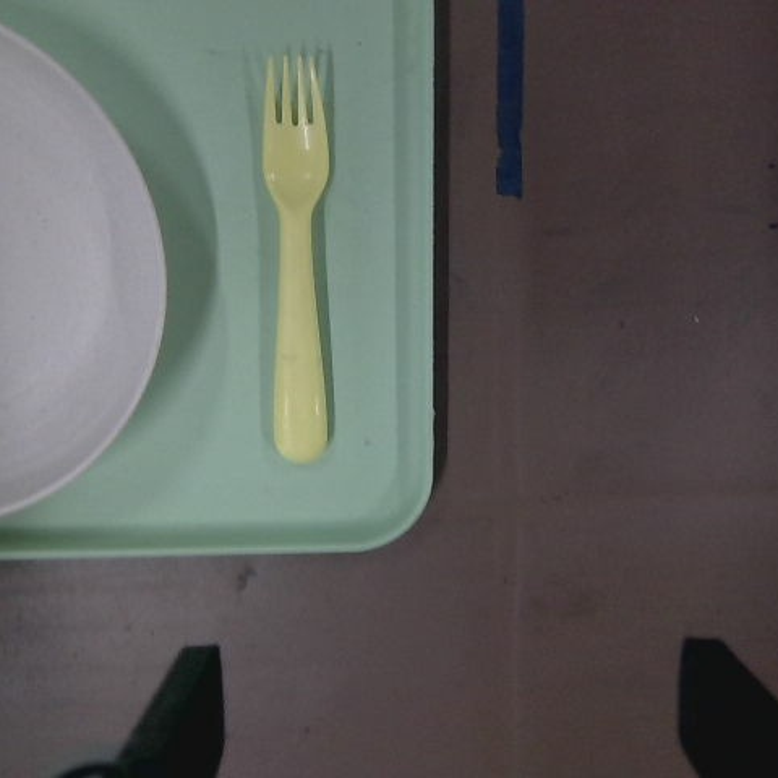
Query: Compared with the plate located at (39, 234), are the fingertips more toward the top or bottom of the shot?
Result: Bottom.
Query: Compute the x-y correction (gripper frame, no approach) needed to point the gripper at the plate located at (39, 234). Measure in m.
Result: 0.152 meters left, then 0.105 meters up.
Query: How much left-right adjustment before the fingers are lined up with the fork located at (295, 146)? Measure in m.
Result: 0.050 meters left.
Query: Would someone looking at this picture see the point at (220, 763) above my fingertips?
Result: No.
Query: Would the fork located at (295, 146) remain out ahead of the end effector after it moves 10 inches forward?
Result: No.
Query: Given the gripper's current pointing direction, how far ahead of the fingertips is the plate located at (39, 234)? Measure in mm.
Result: 147 millimeters.
